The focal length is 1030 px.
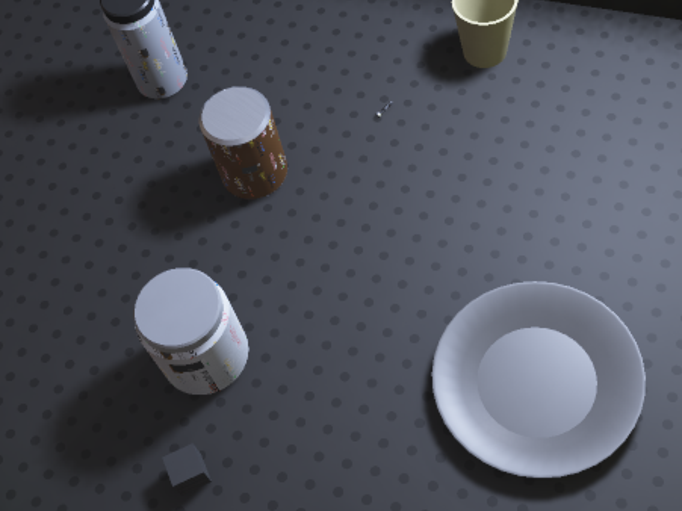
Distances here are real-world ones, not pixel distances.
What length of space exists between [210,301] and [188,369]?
70mm

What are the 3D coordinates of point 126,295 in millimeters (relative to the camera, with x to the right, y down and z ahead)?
(-226, 42, 1090)

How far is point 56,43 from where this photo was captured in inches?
50.25

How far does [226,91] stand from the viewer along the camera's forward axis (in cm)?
106.4

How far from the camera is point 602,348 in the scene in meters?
0.983

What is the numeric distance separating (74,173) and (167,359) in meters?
0.332

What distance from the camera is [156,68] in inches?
45.72

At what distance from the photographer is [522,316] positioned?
39.80 inches

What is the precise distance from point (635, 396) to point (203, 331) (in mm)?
402

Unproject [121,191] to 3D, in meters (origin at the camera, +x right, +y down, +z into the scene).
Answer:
(-0.245, -0.072, 1.156)

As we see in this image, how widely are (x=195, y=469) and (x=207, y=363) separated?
98 mm

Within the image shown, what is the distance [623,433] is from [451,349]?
178 millimetres

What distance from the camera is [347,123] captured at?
116.2 cm

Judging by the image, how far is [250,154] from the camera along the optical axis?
1.053m

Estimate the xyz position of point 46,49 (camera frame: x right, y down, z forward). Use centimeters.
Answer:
(-36.2, -25.3, 127.4)

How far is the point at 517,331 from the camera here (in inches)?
39.70

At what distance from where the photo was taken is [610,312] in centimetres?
98.9
